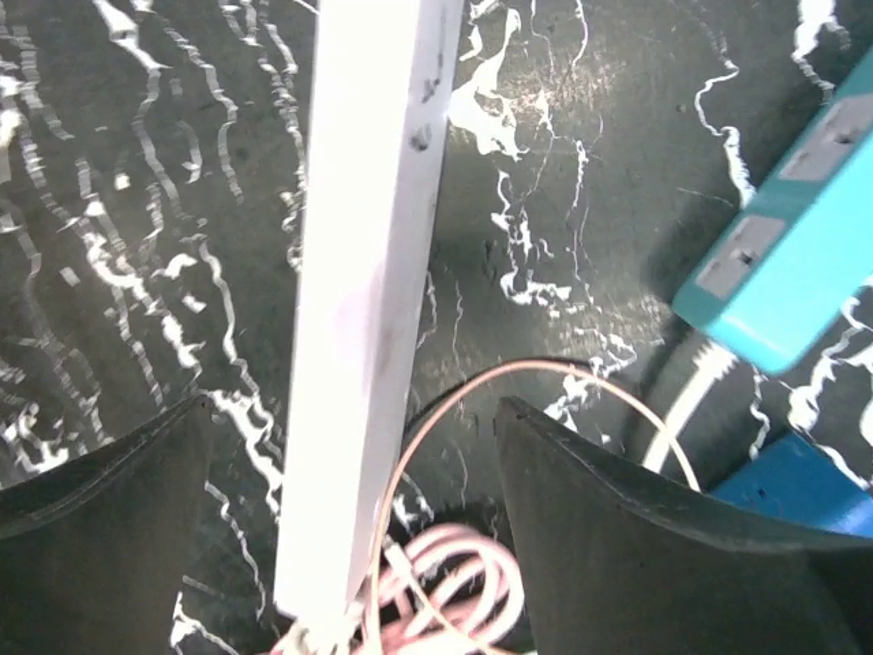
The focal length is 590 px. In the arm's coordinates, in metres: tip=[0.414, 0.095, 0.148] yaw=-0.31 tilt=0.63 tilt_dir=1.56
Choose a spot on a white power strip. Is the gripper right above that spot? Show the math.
White power strip: at (385, 44)
Going straight down, the gripper lands at: (384, 348)
Error right in the picture ≈ 0.000 m
Error up in the picture ≈ 0.092 m
Picture right, in the arm's axes = (cos(yaw), sin(yaw)) = (cos(-0.31), sin(-0.31)) = (0.952, -0.305)
Picture up, in the arm's axes = (-sin(yaw), cos(yaw)) = (0.305, 0.952)
Move = error right × picture right + error up × picture up = 0.000 × (0.952, -0.305) + 0.092 × (0.305, 0.952) = (0.028, 0.088) m
Target = tip + move = (0.414, 0.095) + (0.028, 0.088) = (0.442, 0.183) m
Length of the move = √(0.028² + 0.088²) = 0.092 m
Lined up (within 0.02 m)? 0.092 ≥ 0.02, so no
